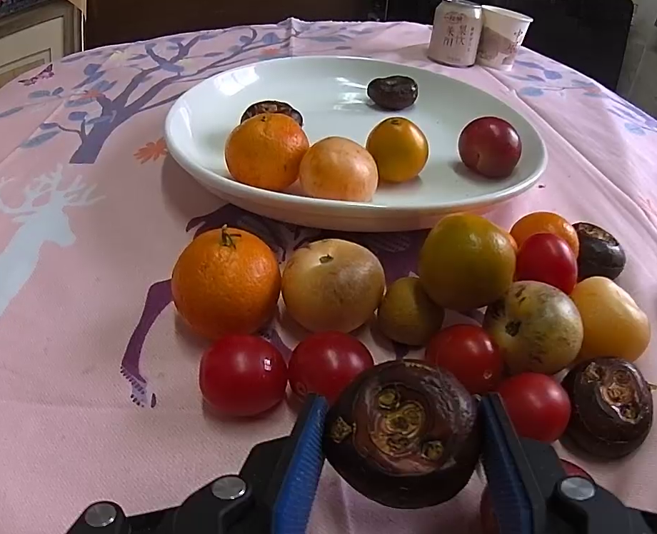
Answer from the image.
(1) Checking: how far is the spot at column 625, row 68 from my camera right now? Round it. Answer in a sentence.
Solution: The distance from the camera to the spot at column 625, row 68 is 1.34 m.
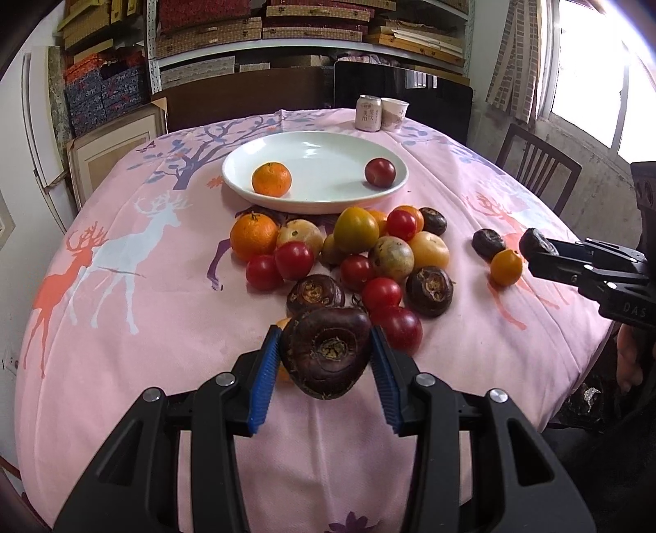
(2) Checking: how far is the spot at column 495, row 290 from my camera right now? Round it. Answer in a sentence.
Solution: The distance from the camera to the spot at column 495, row 290 is 0.21 m.
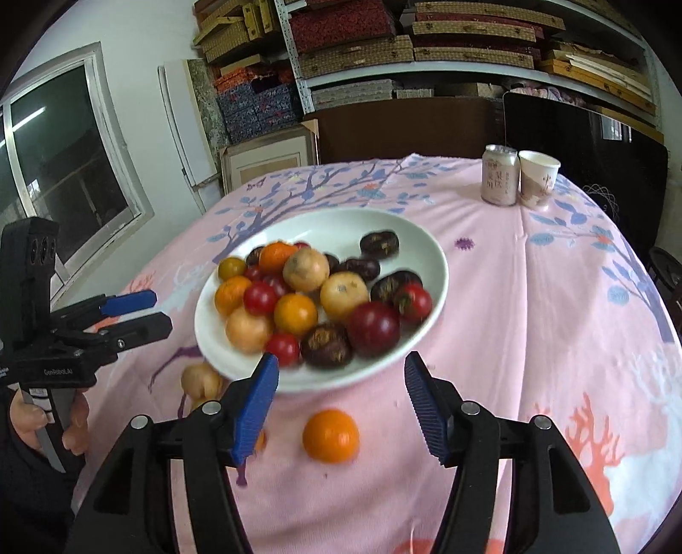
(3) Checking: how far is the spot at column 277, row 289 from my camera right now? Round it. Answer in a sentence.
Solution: The distance from the camera to the spot at column 277, row 289 is 0.23 m.
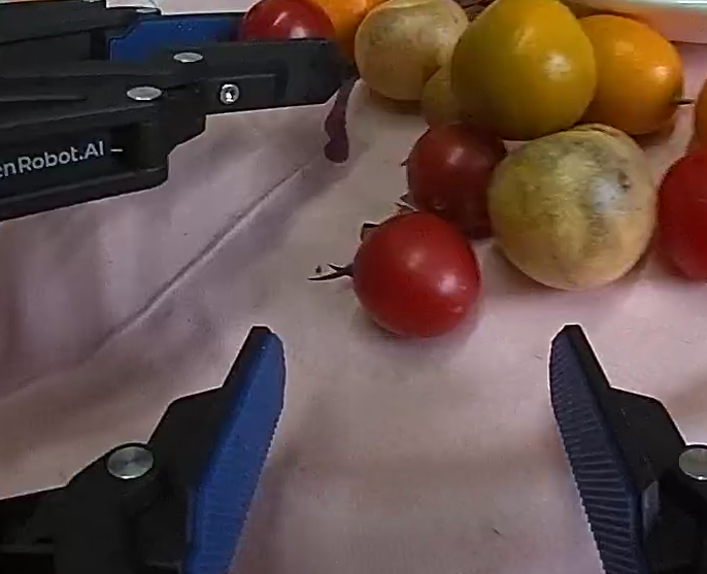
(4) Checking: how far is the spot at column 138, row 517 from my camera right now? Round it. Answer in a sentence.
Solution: The distance from the camera to the spot at column 138, row 517 is 0.08 m.
